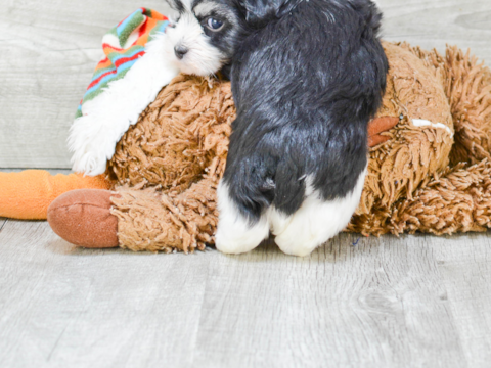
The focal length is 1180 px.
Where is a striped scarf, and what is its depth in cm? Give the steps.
Location: (123, 49)
Opposite edges: (76, 116), (154, 11)
Size in the image = √((154 - 76)² + (116 - 11)²) = 131 px
Real size ≈ 10.1 cm
Depth = focal length · real size / size in the image = 1180 · 10.1 / 131 = 91.0 cm
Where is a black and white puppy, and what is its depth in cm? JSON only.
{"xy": [285, 86], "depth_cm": 80.3}
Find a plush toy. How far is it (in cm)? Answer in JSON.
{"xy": [398, 181], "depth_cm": 86.8}
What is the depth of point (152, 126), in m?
0.873
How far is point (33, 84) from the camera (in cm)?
101.3
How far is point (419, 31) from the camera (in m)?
1.003
